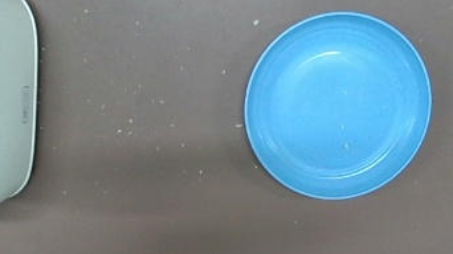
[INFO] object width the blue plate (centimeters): 19.8
